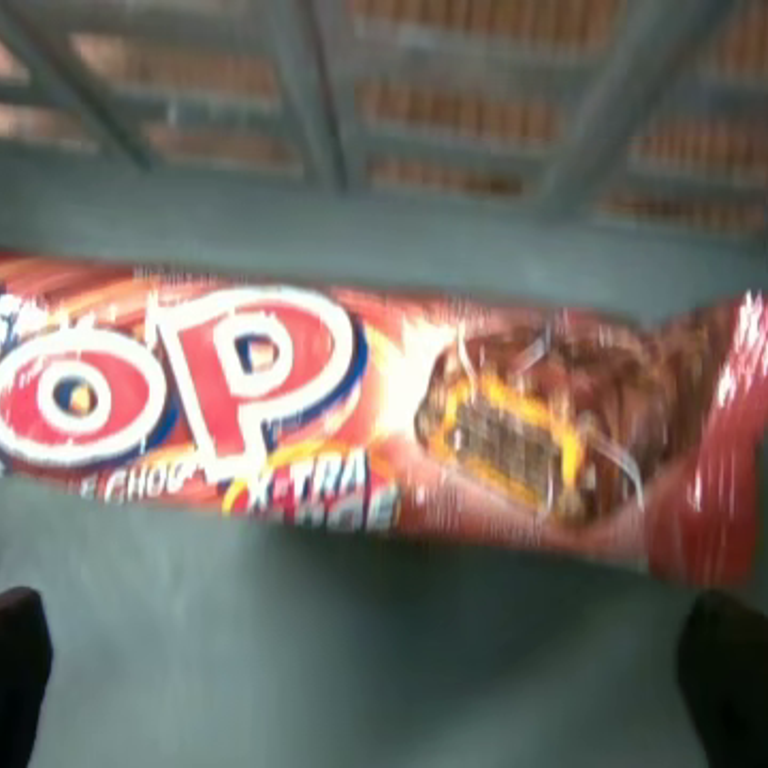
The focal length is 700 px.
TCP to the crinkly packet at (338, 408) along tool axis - 0.034 m
